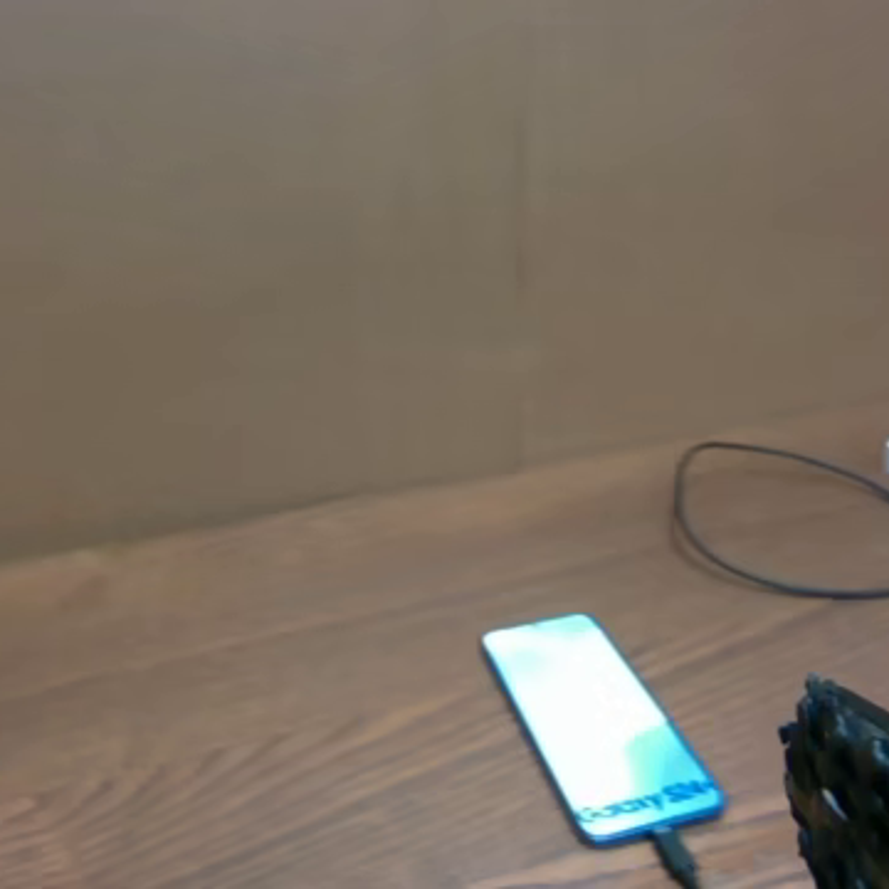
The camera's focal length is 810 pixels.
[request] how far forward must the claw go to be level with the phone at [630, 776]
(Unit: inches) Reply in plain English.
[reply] The approach depth from the fingertips to the phone at [630, 776] is about 8.6 inches.
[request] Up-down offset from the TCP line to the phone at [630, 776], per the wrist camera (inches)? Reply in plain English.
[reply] To line the gripper up with the phone at [630, 776] in its own frame, it must move 10.1 inches down.
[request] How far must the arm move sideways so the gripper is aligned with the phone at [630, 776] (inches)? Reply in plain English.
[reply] The left/right gap between the gripper fingers and the phone at [630, 776] measures 5.4 inches right.
